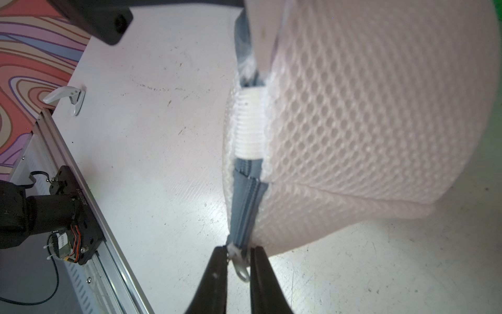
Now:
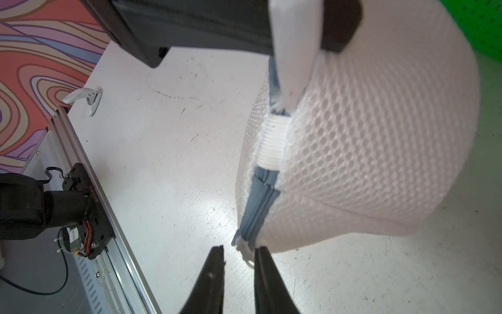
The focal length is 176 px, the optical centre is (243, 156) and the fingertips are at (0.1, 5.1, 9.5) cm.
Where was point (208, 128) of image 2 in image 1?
[195, 120]
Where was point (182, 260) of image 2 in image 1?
[174, 260]
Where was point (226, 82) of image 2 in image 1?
[213, 69]
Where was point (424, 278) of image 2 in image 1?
[432, 264]
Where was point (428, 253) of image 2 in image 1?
[435, 238]
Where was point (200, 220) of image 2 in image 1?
[191, 217]
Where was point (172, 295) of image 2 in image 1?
[166, 296]
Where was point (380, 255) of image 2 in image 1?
[383, 243]
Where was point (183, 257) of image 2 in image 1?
[175, 257]
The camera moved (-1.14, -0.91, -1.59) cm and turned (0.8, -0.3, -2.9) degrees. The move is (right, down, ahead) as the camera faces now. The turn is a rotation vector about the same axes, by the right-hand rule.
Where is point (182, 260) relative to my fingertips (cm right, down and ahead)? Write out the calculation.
In image 1: (174, 260)
Lens distortion: small, but non-square pixels can throw off triangulation
Depth ≈ 26.8 cm
Right of the camera ≈ -9.2 cm
Down from the camera ≈ 14.7 cm
From the fingertips = (right, down, depth) − fingertips = (-9.2, 14.7, 26.8) − (0.1, 5.1, 9.5) = (-9.3, 9.6, 17.3) cm
If I closed now, would that point be between the fingertips? no
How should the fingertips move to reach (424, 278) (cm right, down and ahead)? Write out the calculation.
In image 1: (432, 264)
Lens distortion: small
With the camera's turn undone = (432, 264) rotated by (-0.8, 0.3, 2.9) degrees = (430, 278)
Parallax in x = 430 − 424 = 6 px, too small to triangulate
Depth ≈ 16.7 cm
Right of the camera ≈ 17.3 cm
Down from the camera ≈ 10.8 cm
From the fingertips = (right, down, depth) − fingertips = (17.3, 10.8, 16.7) − (0.1, 5.1, 9.5) = (17.2, 5.7, 7.2) cm
If I closed now, would that point be between the fingertips? no
